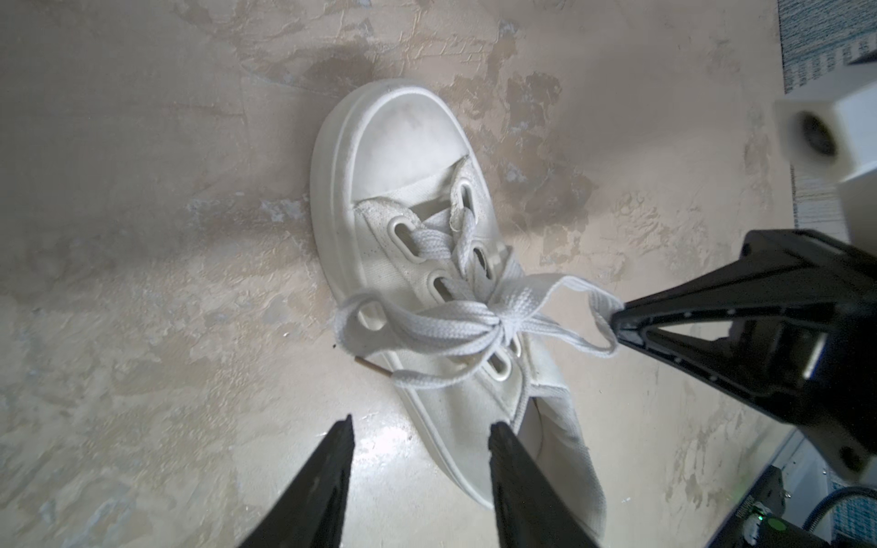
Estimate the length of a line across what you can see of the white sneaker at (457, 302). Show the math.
Physical span: about 20.4 cm
Edge pixels: (316, 143), (584, 445)
Span in pixels = sqrt((584 - 316)^2 + (445 - 143)^2) = 404 px
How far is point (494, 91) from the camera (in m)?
0.228
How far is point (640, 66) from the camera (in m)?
0.302
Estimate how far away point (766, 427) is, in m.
0.441
